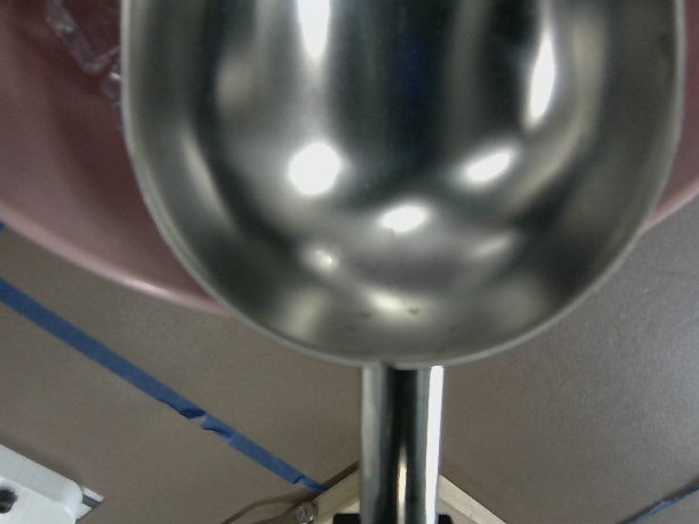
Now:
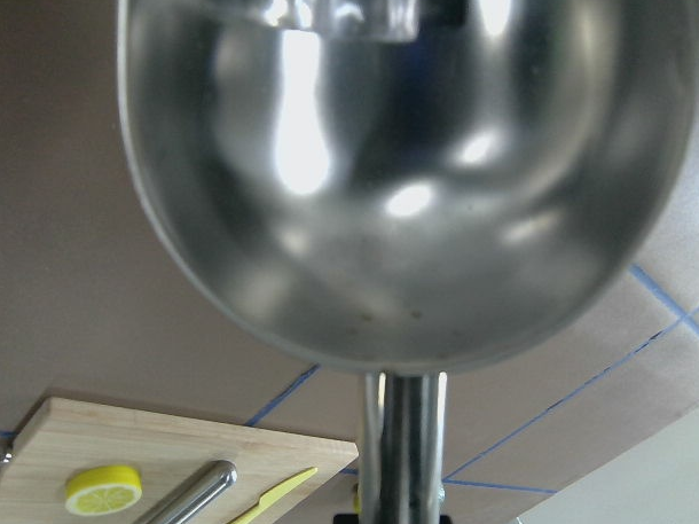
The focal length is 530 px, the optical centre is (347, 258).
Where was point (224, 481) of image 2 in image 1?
out of view
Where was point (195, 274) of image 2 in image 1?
moved
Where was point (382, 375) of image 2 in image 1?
moved
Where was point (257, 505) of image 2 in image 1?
out of view
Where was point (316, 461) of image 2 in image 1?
out of view
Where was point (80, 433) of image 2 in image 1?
hidden
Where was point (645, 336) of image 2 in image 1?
out of view
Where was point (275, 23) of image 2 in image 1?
out of view
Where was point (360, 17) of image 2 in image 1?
out of view
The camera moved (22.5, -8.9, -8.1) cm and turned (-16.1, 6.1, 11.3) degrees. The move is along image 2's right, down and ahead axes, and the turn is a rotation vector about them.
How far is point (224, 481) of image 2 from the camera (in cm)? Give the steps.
Same point in image 1: out of view, so can't triangulate
Depth ~ 48.6 cm
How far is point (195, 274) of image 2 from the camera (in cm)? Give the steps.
Same point in image 1: it moved, so can't triangulate
Depth ~ 11.7 cm
